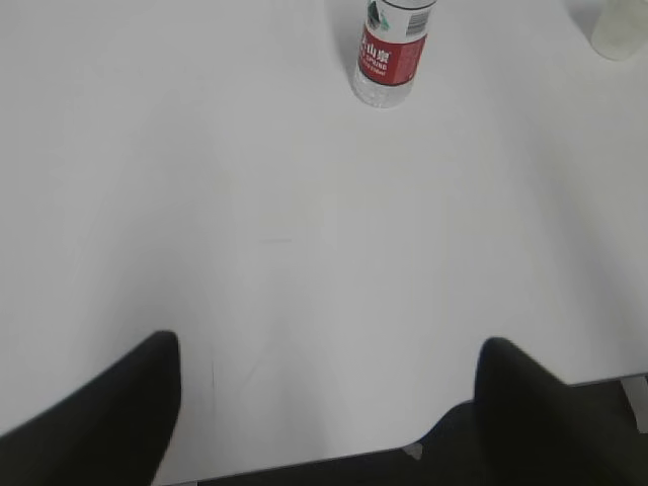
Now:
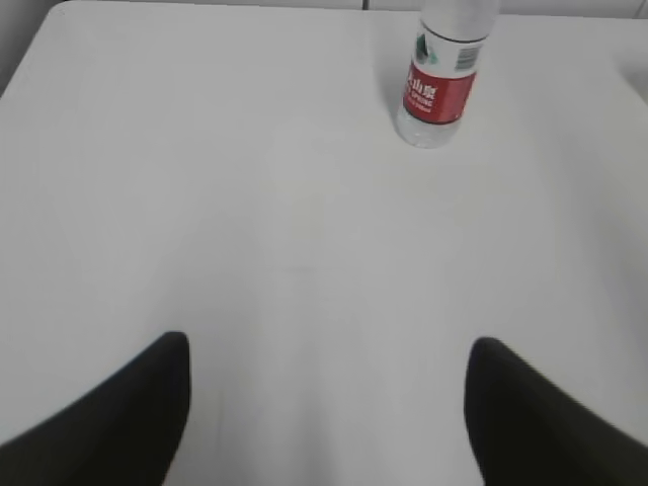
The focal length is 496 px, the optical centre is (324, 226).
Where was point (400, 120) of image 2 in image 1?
[356, 80]
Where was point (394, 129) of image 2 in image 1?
[351, 89]
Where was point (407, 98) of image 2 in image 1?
[362, 61]
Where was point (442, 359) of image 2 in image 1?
[403, 313]
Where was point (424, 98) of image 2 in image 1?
[379, 62]
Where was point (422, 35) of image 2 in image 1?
[373, 2]
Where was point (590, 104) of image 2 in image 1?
[538, 51]
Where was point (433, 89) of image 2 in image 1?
[387, 54]
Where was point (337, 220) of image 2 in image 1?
[302, 188]
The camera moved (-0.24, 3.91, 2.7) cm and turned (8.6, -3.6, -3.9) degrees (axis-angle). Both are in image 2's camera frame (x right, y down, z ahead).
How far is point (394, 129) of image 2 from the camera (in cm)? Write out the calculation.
In image 1: (351, 89)
Lens distortion: small
Without the rotation = (351, 89) rotated by (-8.6, 3.6, 3.9) degrees = (388, 169)
Parallax in y = 169 - 129 = 40 px
Pixels from centre = 169 - 226 = -57 px
Depth = (focal length · move down - pixels from centre · move ahead) / parallax = (496 · 3.91 - (-57) · 2.7) / 40 = (1939.36 - (-153.9)) / 40 = 2093.26 / 40 = 52.3 cm
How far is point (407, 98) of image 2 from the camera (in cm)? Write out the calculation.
In image 1: (362, 61)
Lens distortion: small
Without the rotation = (362, 61) rotated by (-8.6, 3.6, 3.9) degrees = (400, 143)
Parallax in y = 143 - 98 = 45 px
Pixels from centre = 143 - 226 = -83 px
Depth = (focal length · move down - pixels from centre · move ahead) / parallax = (496 · 3.91 - (-83) · 2.7) / 45 = (1939.36 - (-224.1)) / 45 = 2163.46 / 45 = 48.1 cm
